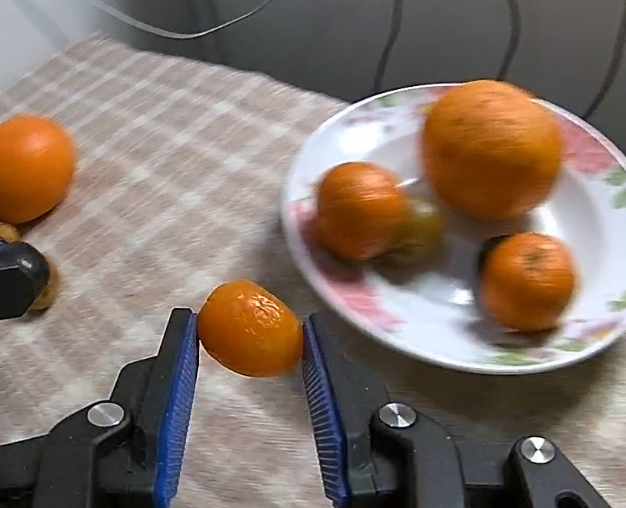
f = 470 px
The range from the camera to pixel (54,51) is 418 mm.
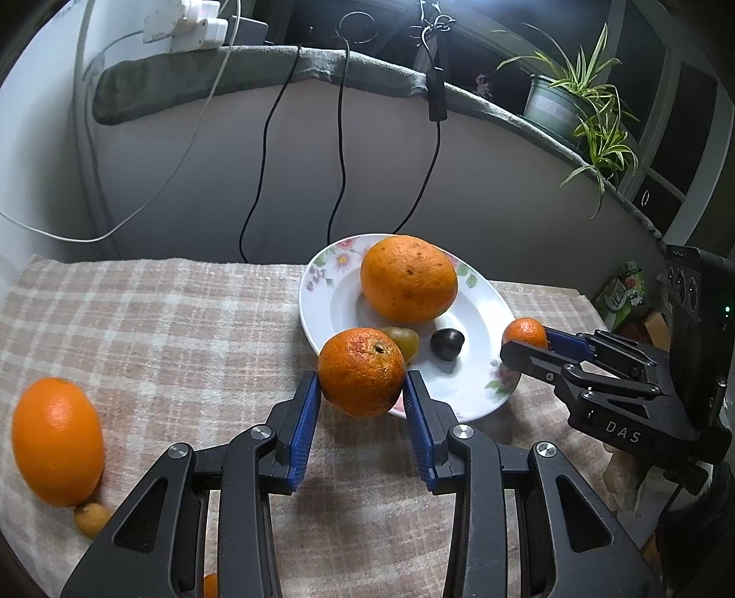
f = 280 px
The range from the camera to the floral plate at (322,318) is 183 mm.
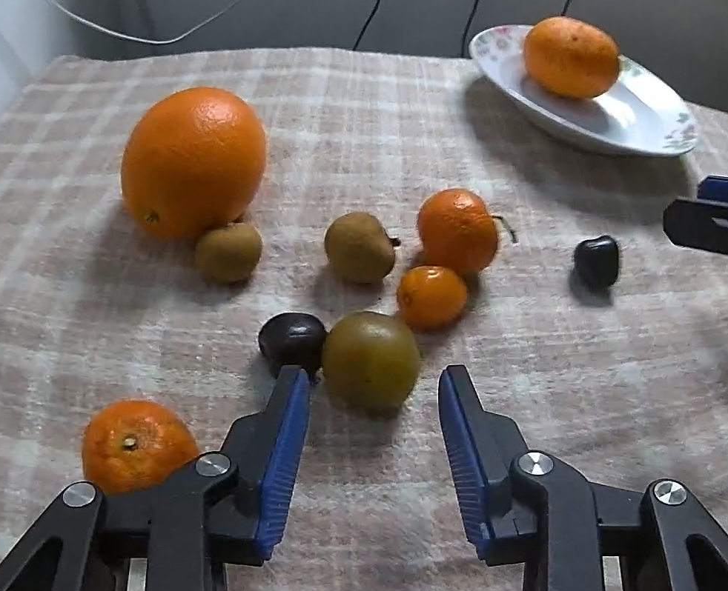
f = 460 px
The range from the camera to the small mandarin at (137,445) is 112 mm.
